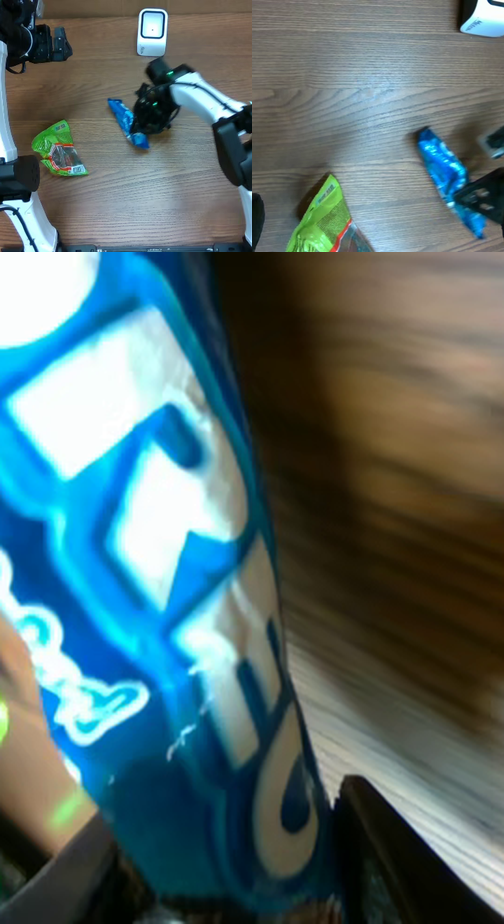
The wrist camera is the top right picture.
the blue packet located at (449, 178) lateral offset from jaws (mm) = right by 113
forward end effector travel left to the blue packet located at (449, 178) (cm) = 22.5
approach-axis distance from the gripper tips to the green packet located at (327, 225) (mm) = 150
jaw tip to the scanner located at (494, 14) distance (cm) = 36.6
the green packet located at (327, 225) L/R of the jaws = left
